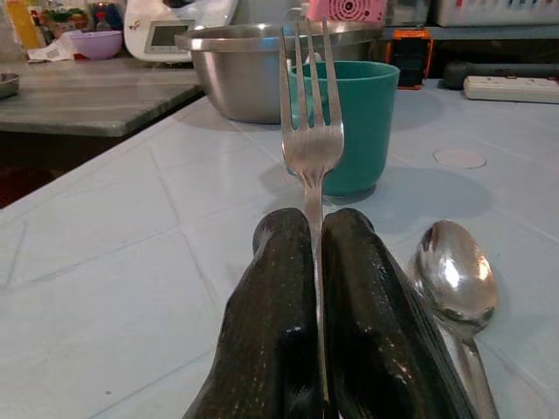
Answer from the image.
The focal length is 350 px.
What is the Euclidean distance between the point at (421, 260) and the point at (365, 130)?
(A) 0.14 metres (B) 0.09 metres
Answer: (B) 0.09 metres
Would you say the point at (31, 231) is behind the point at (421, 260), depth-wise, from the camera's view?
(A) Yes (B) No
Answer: (A) Yes
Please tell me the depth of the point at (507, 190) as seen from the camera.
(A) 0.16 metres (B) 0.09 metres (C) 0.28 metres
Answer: (C) 0.28 metres
